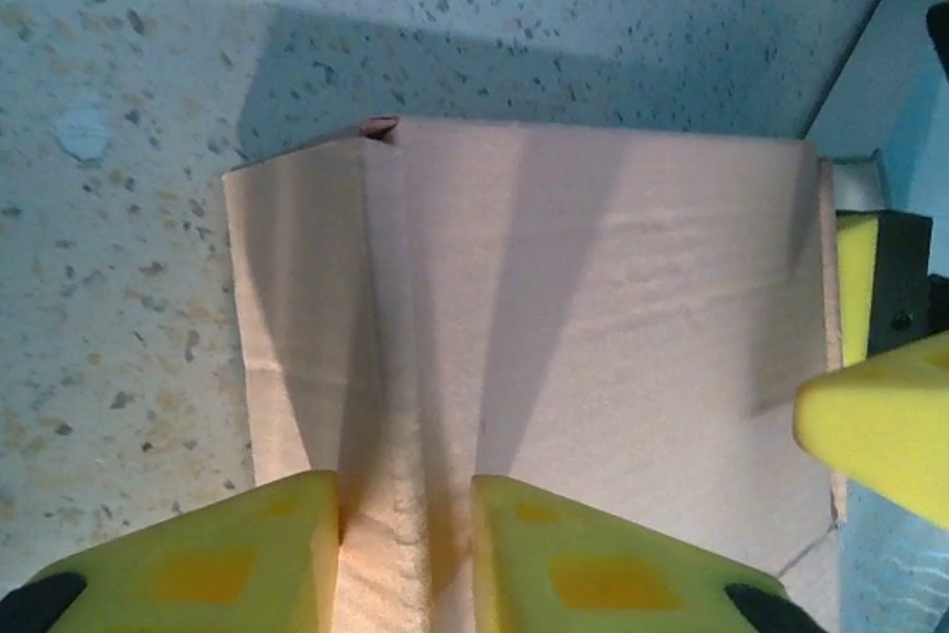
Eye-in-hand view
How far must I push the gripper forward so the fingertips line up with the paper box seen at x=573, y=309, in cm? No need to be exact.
3 centimeters.
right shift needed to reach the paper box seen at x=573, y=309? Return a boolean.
True
